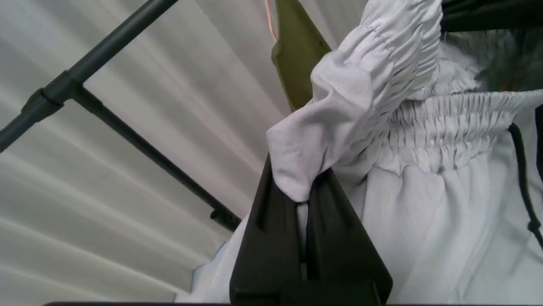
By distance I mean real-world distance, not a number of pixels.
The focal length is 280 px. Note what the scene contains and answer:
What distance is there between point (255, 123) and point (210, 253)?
800 mm

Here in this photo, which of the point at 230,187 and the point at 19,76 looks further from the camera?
the point at 230,187

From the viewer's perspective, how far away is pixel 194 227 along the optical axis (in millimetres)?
1410

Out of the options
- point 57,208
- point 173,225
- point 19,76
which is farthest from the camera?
point 173,225

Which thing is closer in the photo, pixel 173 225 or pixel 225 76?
pixel 225 76

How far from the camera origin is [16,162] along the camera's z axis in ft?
3.10

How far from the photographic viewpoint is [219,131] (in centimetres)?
123.1

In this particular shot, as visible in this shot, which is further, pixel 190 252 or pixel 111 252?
pixel 190 252

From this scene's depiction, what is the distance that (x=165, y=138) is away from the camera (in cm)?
115.3

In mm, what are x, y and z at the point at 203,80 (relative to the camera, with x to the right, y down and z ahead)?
(-264, -294, 1098)

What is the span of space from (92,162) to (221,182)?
557mm

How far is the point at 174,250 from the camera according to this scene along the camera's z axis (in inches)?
56.85

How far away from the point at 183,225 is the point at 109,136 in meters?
0.57

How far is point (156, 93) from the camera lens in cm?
105.4

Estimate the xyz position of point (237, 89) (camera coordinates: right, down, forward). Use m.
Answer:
(-0.138, -0.277, 1.183)

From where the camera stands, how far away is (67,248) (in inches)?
44.83

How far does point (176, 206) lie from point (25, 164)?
22.36 inches

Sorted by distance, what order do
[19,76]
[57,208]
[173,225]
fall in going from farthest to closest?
[173,225]
[57,208]
[19,76]

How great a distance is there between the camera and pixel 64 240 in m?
1.12

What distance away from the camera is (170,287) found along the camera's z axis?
145.2 centimetres

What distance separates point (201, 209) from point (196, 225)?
0.10 metres

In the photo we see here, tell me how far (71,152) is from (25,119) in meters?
0.71

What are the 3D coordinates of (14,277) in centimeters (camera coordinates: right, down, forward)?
(-101.6, 49.1, 109.4)
